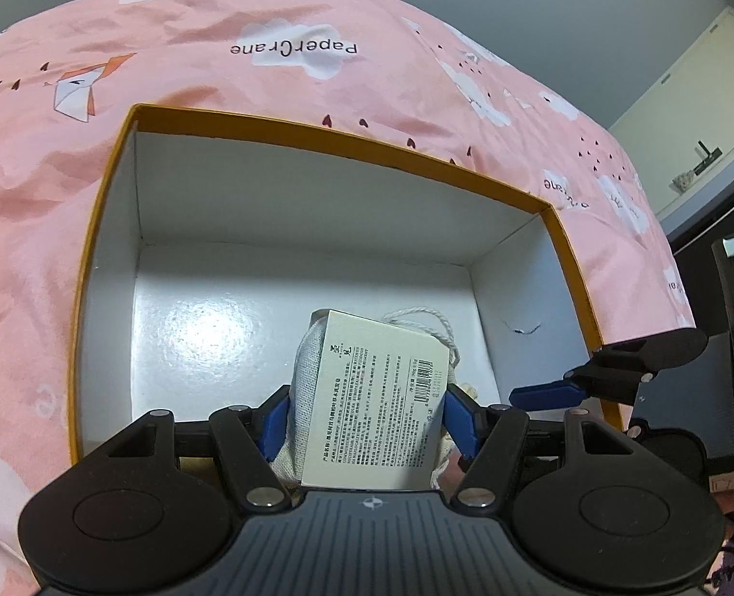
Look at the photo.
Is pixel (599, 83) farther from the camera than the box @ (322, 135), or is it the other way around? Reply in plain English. Looks like pixel (599, 83).
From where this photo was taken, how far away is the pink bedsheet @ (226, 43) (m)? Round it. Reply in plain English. 0.37 meters.
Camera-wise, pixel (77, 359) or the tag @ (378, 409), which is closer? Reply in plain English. Looks like pixel (77, 359).
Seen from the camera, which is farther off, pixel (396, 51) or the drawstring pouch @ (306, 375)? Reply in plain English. pixel (396, 51)
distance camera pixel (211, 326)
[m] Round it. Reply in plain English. The camera is 0.22 meters from pixel (211, 326).
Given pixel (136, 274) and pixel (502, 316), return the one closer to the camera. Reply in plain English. Looks like pixel (136, 274).
